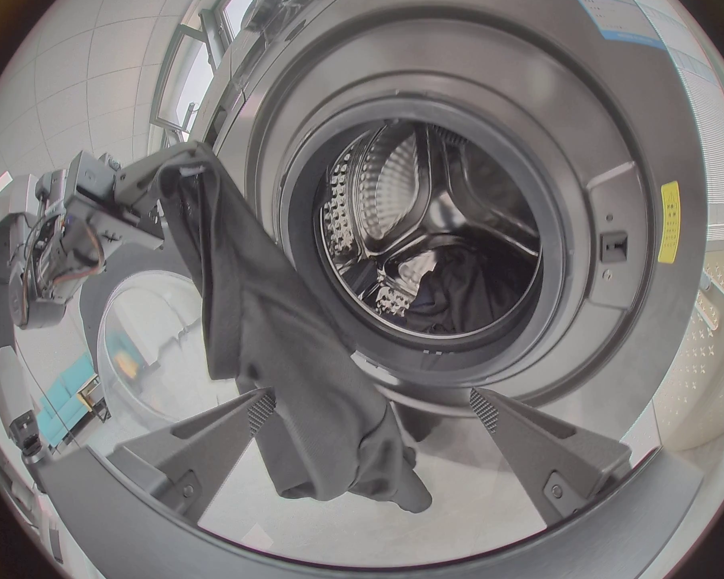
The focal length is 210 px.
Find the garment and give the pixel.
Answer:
(286, 339)

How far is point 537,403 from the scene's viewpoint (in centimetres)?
17.2

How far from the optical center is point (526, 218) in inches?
12.61

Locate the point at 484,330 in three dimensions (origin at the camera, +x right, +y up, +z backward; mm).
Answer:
(163, -56, -251)

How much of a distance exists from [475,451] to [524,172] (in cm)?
42.6

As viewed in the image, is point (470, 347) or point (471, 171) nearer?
point (470, 347)

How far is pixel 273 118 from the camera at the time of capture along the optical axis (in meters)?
0.18

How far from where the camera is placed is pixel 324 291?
1.068ft

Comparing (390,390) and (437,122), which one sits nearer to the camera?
(437,122)

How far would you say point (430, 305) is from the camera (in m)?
0.36

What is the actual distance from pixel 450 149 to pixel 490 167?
0.270 ft

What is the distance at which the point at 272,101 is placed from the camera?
16.1 centimetres

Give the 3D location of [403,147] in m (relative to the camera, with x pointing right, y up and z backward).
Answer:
(0.090, 0.312, -0.395)

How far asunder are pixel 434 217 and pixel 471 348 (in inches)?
11.03

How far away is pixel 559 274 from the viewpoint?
0.11 metres

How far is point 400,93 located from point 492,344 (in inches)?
10.59

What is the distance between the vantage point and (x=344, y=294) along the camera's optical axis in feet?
1.17

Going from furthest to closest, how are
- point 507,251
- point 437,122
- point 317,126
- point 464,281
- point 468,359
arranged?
1. point 507,251
2. point 464,281
3. point 468,359
4. point 317,126
5. point 437,122
